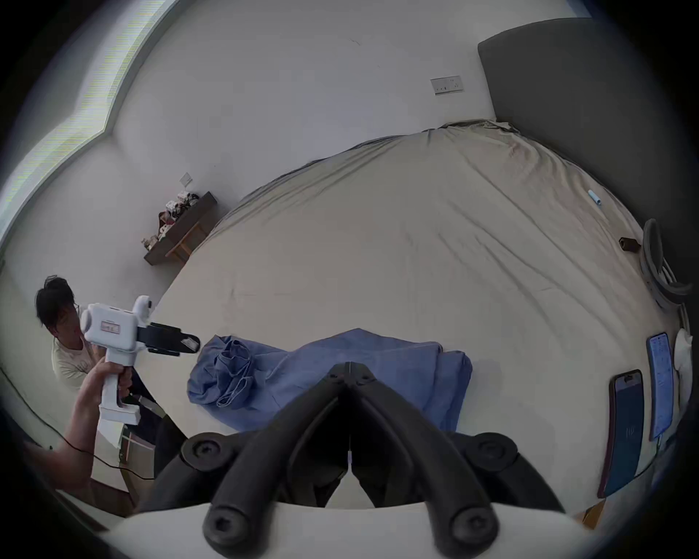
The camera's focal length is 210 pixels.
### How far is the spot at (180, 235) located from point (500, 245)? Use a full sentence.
The direct distance between the spot at (180, 235) and point (500, 245) works out to 190.4 cm.

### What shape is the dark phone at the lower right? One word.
Rectangular

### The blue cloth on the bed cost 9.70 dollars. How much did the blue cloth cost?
The blue cloth cost 9.70 dollars.

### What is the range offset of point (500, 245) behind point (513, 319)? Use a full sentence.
How much farther point (500, 245) is than point (513, 319) from the camera: 7.6 cm.

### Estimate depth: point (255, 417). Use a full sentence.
The camera sees point (255, 417) at a depth of 23.0 cm.

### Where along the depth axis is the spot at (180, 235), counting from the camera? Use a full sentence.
From where the picture was taken, the spot at (180, 235) is about 127.3 cm away.

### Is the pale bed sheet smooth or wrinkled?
The pale bed sheet is wrinkled, with visible creases.

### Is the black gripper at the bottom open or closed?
The gripper is closed, with its tips together.

